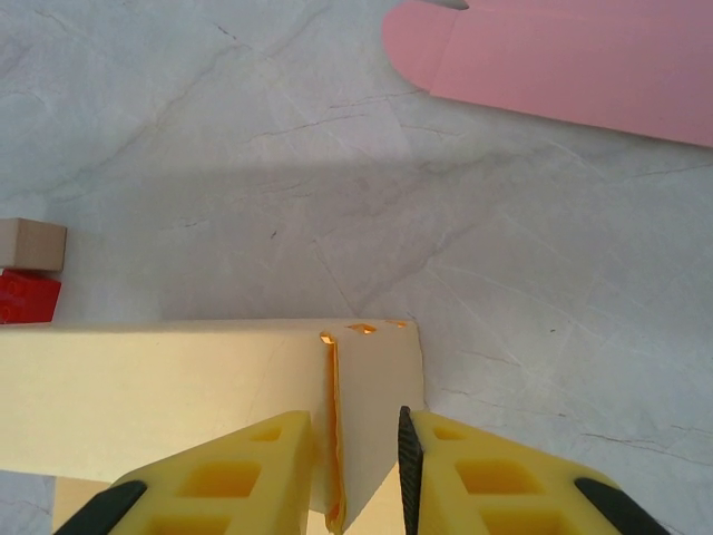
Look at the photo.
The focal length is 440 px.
1. If I poke the small wooden cube @ (x=30, y=244) on its right side, will it slide toward the centre of the photo?
no
2. If this photo were printed as a transparency, would the red block @ (x=28, y=295) appear on the right or left when viewed face-up?
left
